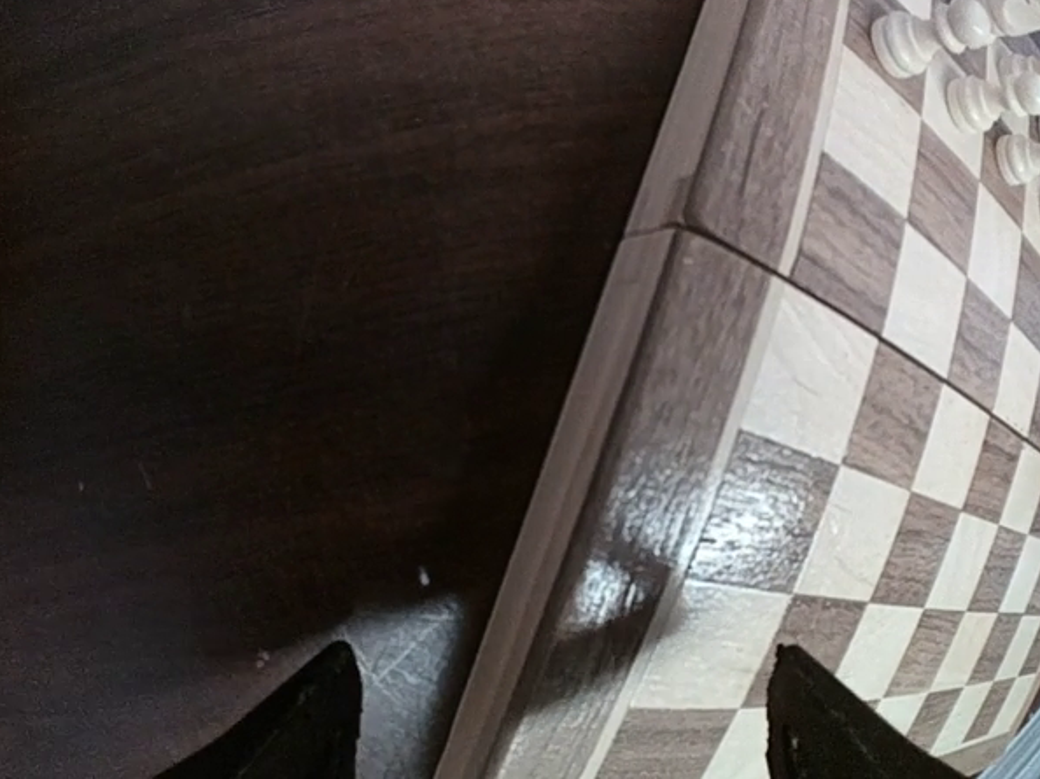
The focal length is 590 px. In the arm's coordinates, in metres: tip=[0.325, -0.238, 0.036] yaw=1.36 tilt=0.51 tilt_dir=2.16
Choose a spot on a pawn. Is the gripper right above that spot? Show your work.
Pawn: pixel (977, 104)
Spot straight below the gripper: (559, 672)
Error right in the picture ≈ 0.110 m
Error up in the picture ≈ 0.122 m
Picture right, in the arm's axes = (cos(yaw), sin(yaw)) = (cos(1.36), sin(1.36)) = (0.209, 0.978)
Picture up, in the arm's axes = (-sin(yaw), cos(yaw)) = (-0.978, 0.209)
Move = error right × picture right + error up × picture up = 0.110 × (0.209, 0.978) + 0.122 × (-0.978, 0.209) = (-0.096, 0.133) m
Target = tip + move = (0.325, -0.238) + (-0.096, 0.133) = (0.229, -0.105) m
Length of the move = √((-0.096)² + 0.133²) = 0.164 m
Lined up (within 0.02 m)? 0.164 ≥ 0.02, so no
